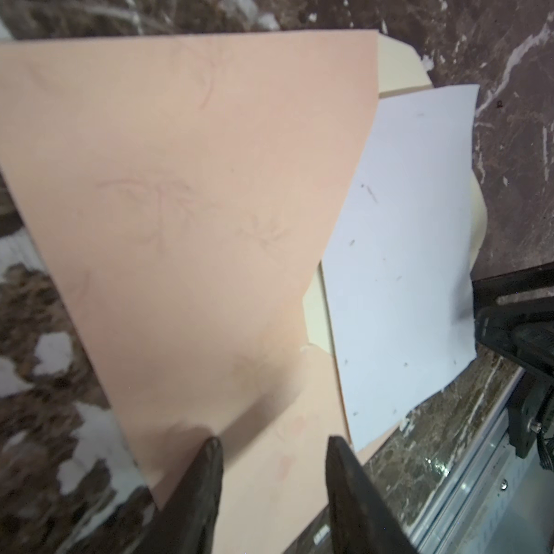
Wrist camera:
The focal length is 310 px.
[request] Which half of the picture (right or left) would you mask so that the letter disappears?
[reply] Right
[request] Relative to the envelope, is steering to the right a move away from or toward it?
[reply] Away from
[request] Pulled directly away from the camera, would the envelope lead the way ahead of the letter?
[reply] No
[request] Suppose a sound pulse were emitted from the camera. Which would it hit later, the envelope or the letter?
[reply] The letter
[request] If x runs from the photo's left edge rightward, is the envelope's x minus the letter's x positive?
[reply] No
